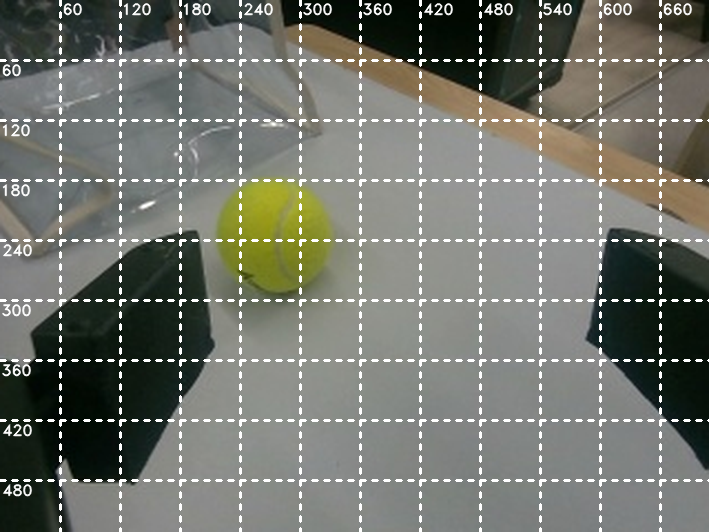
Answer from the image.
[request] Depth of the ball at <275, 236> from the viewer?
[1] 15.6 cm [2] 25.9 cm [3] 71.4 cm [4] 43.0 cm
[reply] 2
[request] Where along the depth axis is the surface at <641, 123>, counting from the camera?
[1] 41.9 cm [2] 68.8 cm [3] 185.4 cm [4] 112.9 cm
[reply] 3
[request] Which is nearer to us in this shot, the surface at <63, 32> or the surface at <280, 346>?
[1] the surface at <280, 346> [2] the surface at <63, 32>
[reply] 1
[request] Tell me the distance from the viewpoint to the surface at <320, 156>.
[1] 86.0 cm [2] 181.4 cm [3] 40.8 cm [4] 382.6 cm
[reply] 3
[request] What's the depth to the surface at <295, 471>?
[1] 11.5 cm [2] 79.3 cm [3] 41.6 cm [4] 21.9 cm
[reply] 4
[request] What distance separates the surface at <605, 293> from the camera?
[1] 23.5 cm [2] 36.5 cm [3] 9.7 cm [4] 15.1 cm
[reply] 3
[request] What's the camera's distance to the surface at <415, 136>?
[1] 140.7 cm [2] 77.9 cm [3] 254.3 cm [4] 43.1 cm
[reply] 4
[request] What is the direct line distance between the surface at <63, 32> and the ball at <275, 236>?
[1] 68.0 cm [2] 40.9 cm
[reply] 2
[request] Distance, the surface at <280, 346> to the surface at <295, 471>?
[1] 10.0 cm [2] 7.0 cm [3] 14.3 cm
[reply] 2
